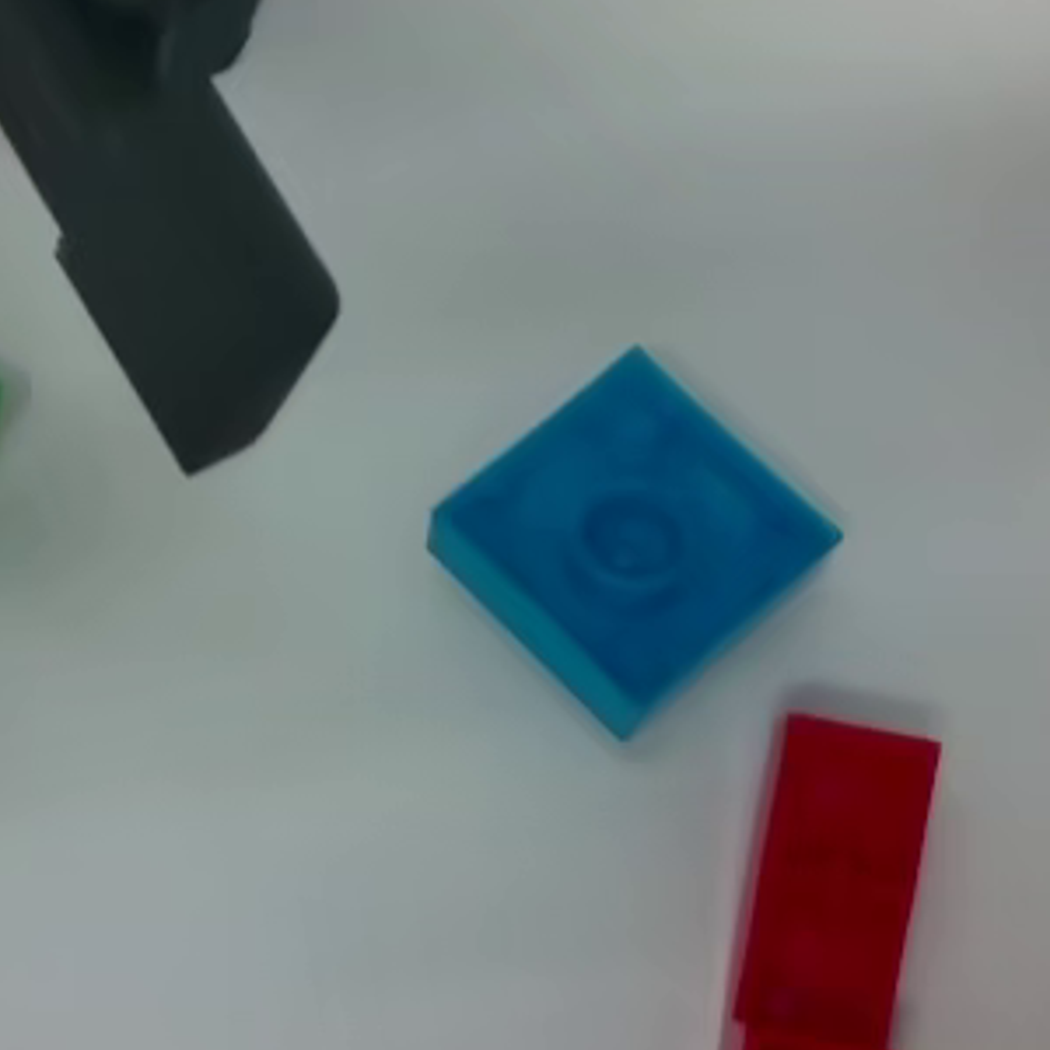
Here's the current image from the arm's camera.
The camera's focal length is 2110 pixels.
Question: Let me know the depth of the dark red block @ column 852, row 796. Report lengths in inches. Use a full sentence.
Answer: Along the camera's viewing axis, the dark red block @ column 852, row 796 is 8.5 in out.

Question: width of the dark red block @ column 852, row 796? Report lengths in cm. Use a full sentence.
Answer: Side to side, the width of the dark red block @ column 852, row 796 is about 1.5 cm.

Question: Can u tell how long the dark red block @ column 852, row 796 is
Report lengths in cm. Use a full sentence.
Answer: Measured along its longest side, the dark red block @ column 852, row 796 is about 3.2 cm.

